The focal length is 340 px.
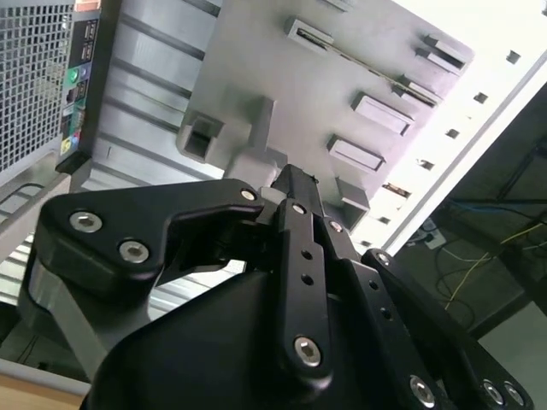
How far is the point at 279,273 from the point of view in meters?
0.087

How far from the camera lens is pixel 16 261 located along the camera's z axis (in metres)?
0.438

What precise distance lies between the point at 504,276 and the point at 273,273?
71.43 inches

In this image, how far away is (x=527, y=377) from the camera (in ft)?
4.938

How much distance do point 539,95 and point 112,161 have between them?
4.166 ft

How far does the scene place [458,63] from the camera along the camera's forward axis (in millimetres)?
278

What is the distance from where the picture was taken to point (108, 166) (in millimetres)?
373

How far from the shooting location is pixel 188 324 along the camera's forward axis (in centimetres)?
6.8

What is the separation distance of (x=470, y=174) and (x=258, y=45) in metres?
1.163

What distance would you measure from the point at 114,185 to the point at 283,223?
33.6 centimetres

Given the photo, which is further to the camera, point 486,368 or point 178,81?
point 178,81

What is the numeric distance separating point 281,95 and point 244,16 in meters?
0.074

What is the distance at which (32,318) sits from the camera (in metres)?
0.082

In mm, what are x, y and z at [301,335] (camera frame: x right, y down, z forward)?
(6, 27, 68)

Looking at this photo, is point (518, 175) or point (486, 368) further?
point (518, 175)

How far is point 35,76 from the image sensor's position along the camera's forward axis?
0.230 meters

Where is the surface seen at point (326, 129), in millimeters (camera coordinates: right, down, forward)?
(53, -72, 334)

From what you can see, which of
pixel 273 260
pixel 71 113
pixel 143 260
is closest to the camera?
pixel 143 260

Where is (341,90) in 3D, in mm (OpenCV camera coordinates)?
(64, -104, 315)

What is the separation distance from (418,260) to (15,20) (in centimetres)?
157.1

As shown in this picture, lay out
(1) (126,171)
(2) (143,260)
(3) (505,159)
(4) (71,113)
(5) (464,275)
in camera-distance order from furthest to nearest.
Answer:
(5) (464,275) → (3) (505,159) → (1) (126,171) → (4) (71,113) → (2) (143,260)

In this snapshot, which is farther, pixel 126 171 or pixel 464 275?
pixel 464 275

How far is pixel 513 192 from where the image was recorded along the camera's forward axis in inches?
48.69
